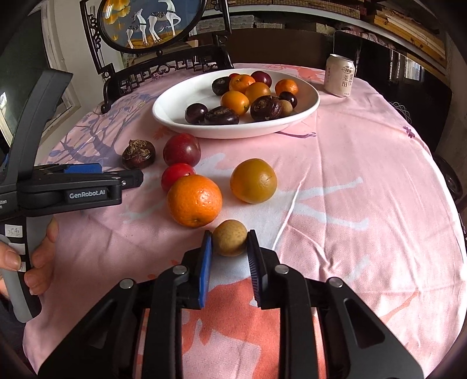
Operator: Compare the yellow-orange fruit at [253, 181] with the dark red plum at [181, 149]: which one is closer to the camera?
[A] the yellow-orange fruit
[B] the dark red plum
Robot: A
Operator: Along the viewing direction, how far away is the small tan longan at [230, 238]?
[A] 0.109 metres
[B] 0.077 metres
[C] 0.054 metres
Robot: A
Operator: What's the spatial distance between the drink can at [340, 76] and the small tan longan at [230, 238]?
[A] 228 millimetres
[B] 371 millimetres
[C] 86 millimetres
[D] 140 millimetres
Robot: B
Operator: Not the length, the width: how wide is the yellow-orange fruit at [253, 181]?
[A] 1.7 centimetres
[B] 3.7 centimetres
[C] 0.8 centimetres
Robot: B
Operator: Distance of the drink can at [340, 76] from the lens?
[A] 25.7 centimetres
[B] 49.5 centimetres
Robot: A
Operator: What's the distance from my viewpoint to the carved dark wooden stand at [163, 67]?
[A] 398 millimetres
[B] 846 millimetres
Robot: A
